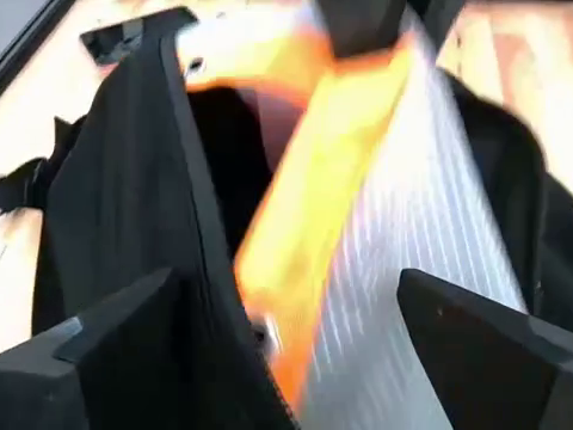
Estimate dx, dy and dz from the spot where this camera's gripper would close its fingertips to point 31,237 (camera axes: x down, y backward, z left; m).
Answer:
(0.001, -0.238, 0.245)

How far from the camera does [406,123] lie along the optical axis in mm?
126

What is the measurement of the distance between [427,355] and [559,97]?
17.61 inches

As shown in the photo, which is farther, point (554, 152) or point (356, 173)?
point (554, 152)

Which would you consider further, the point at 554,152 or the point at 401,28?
the point at 554,152

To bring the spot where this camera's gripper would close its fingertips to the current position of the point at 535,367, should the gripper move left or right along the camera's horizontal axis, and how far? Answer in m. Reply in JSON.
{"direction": "right", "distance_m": 0.039}

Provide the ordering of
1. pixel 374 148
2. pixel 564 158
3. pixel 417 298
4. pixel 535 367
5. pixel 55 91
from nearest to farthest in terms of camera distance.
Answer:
pixel 535 367
pixel 417 298
pixel 374 148
pixel 564 158
pixel 55 91

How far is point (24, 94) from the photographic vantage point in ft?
1.493

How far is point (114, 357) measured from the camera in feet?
0.218

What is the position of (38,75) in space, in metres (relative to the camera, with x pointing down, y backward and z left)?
(-0.180, -0.474, 0.320)

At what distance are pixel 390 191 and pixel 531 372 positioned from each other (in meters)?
0.065

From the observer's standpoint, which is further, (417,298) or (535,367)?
(417,298)

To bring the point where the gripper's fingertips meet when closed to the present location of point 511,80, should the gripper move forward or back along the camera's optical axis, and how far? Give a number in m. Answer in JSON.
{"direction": "forward", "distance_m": 0.335}

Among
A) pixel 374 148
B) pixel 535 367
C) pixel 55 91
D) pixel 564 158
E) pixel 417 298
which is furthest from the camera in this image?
pixel 55 91

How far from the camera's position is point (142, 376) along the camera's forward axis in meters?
0.079

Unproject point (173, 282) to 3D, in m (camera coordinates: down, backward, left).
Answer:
(0.018, -0.099, 0.029)

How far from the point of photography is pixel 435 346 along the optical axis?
0.304 feet

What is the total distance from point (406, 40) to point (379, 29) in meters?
0.011

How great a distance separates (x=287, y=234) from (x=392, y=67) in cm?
6.7

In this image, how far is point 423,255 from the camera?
0.406 feet

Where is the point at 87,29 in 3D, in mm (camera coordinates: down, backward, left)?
(-262, -523, 281)

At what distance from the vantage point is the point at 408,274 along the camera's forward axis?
106mm

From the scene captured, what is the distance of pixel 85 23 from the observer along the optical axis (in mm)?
531

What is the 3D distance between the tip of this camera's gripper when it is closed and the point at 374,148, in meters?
0.049

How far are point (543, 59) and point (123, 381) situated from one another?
549 millimetres

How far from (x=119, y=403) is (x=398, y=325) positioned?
0.082 meters

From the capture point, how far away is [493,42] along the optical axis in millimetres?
480
